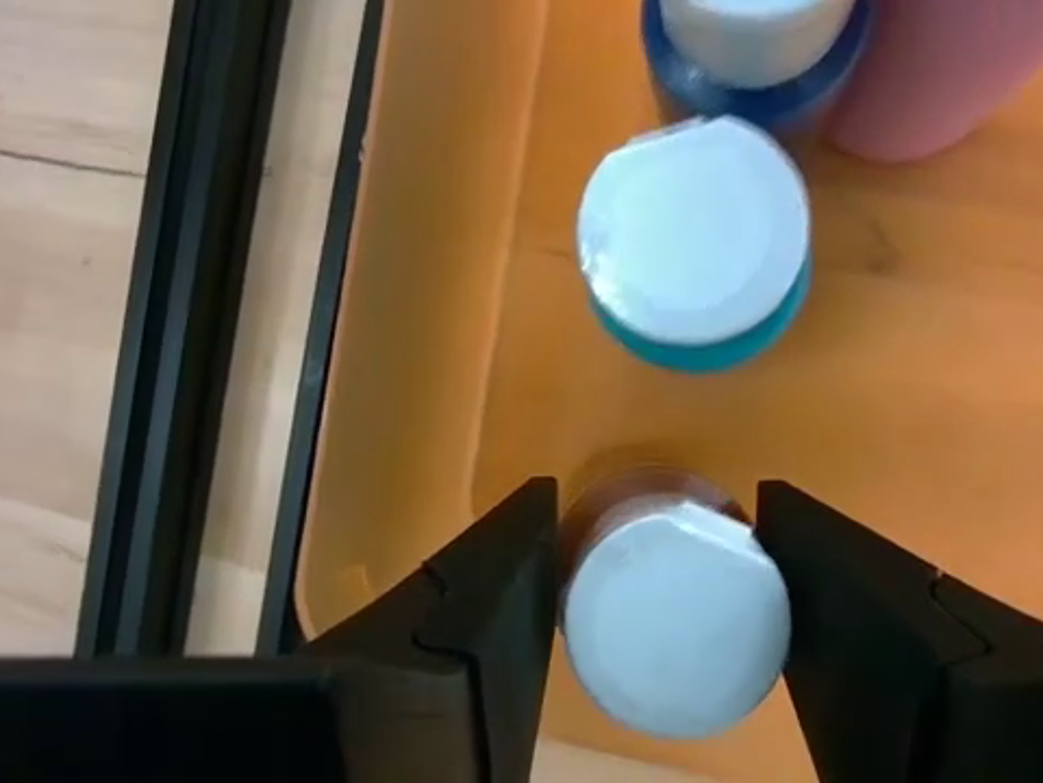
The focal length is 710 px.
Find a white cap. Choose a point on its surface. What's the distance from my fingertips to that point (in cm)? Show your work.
Where the fingertips would meet: at (654, 520), depth ≈ 11.0 cm
White cap: at (694, 240), depth ≈ 7.9 cm
Ahead = object depth - fingertip depth = 7.9 - 11.0 = -3.1 cm
Right of the fingertips ≈ 0.2 cm
Down from the fingertips ≈ -3.7 cm
Straight-line distance = √(ahead² + right² + down²) = √((-3.1)² + 0.2² + (-3.7)²) = 4.8 cm
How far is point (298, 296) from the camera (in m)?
0.196
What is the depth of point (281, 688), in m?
0.035
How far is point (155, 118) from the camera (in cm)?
18.9
